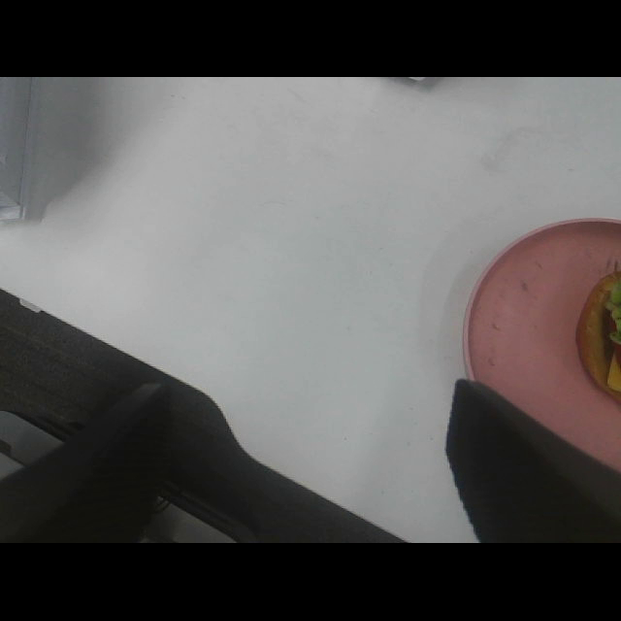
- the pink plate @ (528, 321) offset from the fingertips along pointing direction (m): 0.232
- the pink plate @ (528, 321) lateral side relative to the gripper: right
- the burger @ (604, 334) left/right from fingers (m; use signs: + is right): 0.207
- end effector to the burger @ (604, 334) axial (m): 0.200
